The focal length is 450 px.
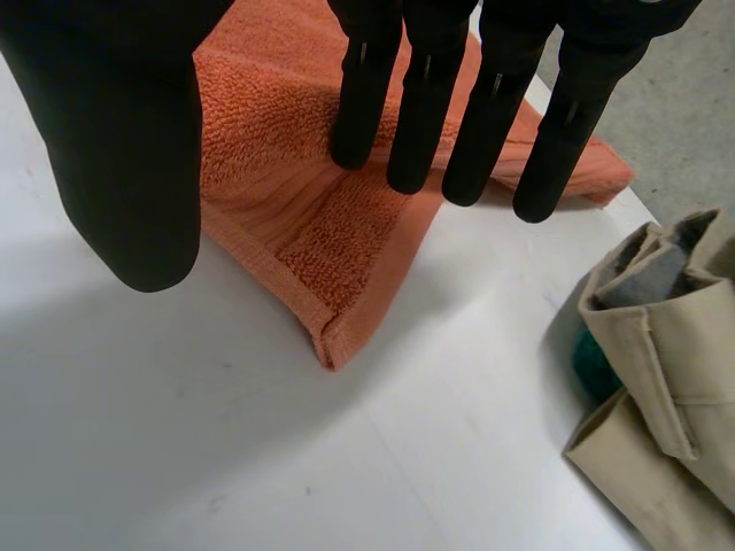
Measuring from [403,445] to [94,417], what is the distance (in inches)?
3.48

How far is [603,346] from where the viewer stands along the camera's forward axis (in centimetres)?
19.2

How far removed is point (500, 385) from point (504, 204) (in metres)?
0.139

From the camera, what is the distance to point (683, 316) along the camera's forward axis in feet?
0.527

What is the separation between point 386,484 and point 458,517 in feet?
0.095

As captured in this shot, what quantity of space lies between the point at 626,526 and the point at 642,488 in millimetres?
22

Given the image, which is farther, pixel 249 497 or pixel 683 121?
pixel 683 121

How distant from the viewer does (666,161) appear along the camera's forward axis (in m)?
0.527

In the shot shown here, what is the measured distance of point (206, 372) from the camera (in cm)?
12.3

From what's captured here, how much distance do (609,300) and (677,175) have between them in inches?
16.77

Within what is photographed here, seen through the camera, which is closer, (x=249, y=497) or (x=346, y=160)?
(x=249, y=497)

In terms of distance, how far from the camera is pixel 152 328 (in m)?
0.122

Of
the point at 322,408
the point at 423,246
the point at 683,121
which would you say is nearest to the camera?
the point at 322,408

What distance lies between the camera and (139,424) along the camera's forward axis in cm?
10.9

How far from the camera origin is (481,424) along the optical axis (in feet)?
0.555

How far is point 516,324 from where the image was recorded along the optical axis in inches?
8.73

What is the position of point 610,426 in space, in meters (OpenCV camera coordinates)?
(0.100, 0.063, 0.181)

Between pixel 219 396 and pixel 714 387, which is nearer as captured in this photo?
pixel 219 396

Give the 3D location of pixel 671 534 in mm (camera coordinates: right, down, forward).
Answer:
(119, 101, 173)

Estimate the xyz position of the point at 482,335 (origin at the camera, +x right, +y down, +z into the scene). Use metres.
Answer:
(0.053, 0.028, 0.201)

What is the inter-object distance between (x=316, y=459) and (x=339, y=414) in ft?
0.051

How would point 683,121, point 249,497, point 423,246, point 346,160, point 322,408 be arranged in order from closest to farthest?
point 249,497 < point 322,408 < point 346,160 < point 423,246 < point 683,121

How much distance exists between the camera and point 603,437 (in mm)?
180
